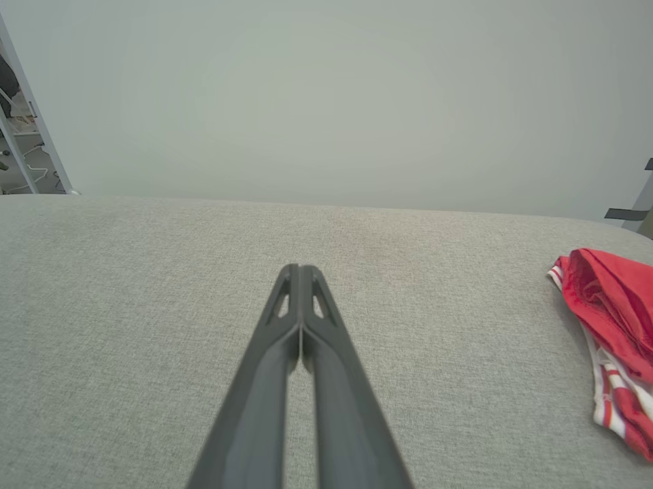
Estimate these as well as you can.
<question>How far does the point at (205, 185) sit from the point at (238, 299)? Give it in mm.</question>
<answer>Close to 502 millimeters.</answer>
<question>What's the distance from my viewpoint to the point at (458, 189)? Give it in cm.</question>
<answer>Its depth is about 64.6 centimeters.</answer>
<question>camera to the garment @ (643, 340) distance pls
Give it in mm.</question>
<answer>Maybe 229 millimeters.</answer>
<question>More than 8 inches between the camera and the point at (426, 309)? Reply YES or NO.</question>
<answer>YES</answer>
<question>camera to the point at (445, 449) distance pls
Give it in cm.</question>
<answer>I'd estimate 19.7 centimeters.</answer>
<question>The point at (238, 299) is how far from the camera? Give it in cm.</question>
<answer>Its depth is about 28.4 centimeters.</answer>
